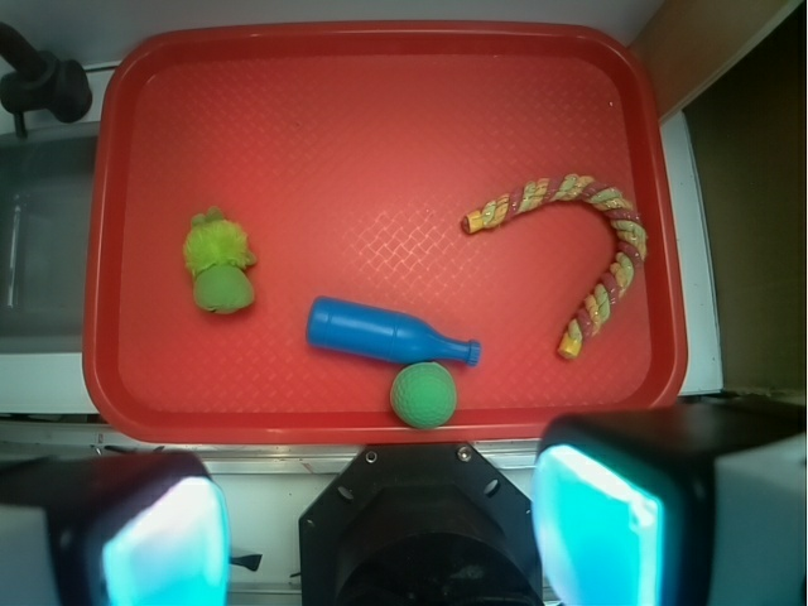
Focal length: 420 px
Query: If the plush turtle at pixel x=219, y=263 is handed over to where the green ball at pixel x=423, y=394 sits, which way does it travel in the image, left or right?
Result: right
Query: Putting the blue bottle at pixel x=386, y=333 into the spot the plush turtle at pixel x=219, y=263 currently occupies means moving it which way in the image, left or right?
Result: left
